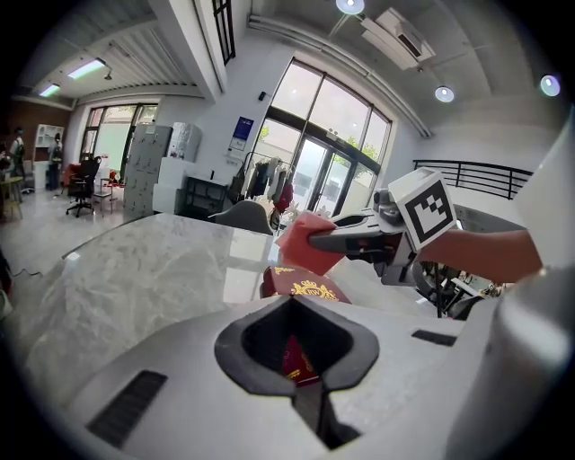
distance from camera to the book at pixel (305,290) (inches): 9.9
distance from camera to the cloth at pixel (305,244) (inches): 8.4
distance from camera to point (362,151) (inches): 131.4
distance from camera to point (256,216) (inches): 44.5
distance from camera to point (217,259) (inches): 12.8
distance from camera to point (215,209) (inches): 99.2
lens-to-point (252,225) distance (inches): 43.2
the cloth at pixel (305,244) / the book at pixel (305,290) distance (inches): 4.1
